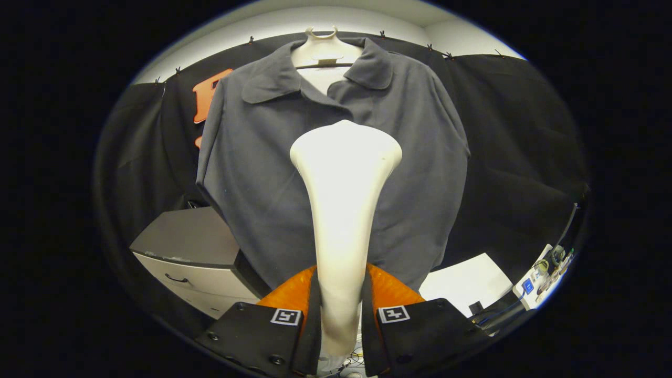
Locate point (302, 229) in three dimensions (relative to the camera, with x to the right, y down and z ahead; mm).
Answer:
(-64, 73, 268)

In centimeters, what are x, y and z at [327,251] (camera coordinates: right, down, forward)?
(-0.9, 4.7, 10.8)

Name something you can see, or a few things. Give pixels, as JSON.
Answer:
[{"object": "pale plastic hanger", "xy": [323, 47]}]

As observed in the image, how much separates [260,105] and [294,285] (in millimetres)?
263

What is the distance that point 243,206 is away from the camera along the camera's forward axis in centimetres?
24.3

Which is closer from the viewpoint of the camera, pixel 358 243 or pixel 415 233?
pixel 358 243

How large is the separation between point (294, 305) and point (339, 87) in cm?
28.9

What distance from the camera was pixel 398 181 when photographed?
0.251 metres

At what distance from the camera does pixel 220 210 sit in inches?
8.70

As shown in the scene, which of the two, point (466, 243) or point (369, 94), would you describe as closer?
point (369, 94)

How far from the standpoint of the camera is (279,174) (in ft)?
0.784

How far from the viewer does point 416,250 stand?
11.53 inches

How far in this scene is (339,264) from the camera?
0.344 ft

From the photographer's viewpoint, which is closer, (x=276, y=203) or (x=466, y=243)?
(x=276, y=203)

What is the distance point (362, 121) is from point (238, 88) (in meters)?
0.222

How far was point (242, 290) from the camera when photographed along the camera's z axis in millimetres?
290

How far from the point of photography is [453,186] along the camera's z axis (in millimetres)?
248

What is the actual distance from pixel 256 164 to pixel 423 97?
0.296 m
